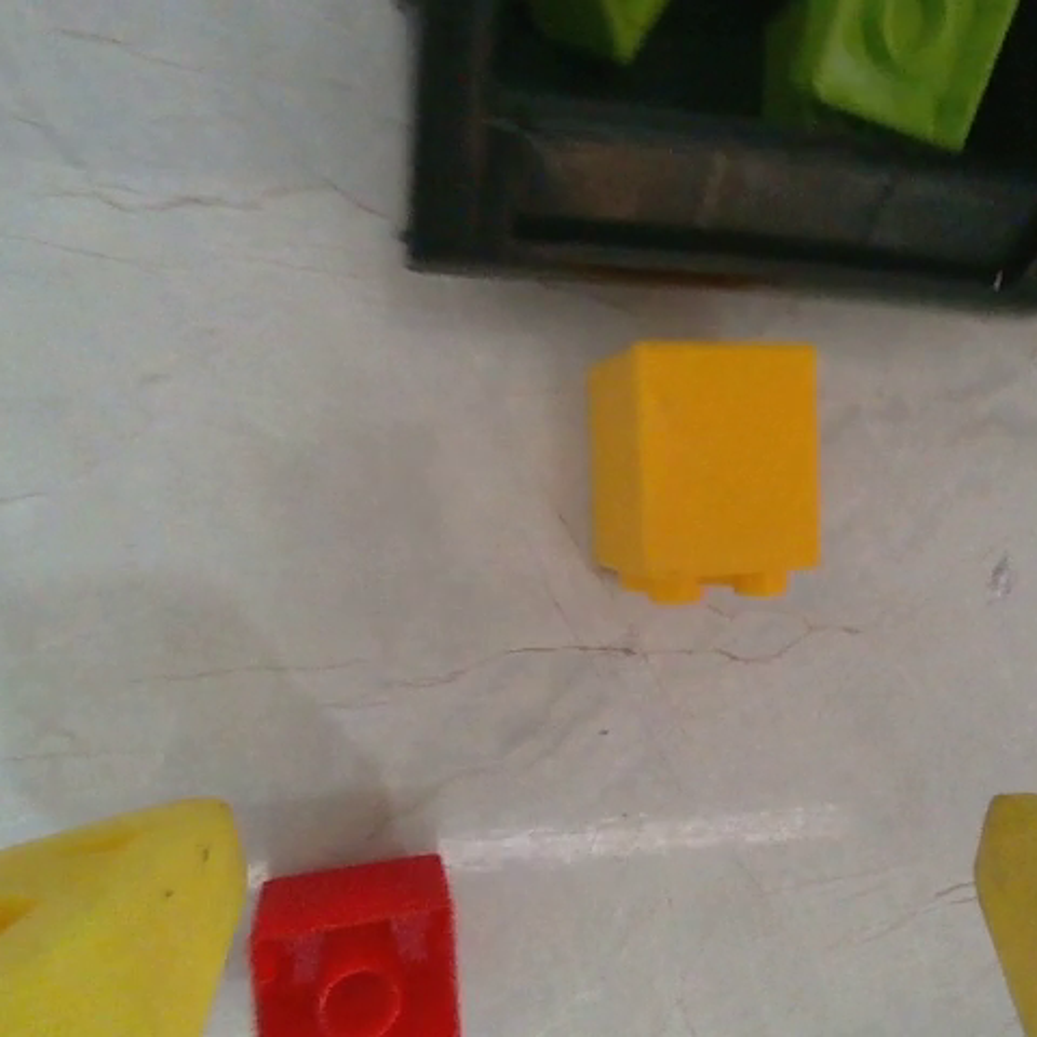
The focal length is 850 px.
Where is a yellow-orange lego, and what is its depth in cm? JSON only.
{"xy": [703, 426], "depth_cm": 13.8}
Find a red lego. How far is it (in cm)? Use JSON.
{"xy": [351, 945], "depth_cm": 13.5}
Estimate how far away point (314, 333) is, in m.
0.15
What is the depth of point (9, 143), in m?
0.14
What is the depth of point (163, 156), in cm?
14.2
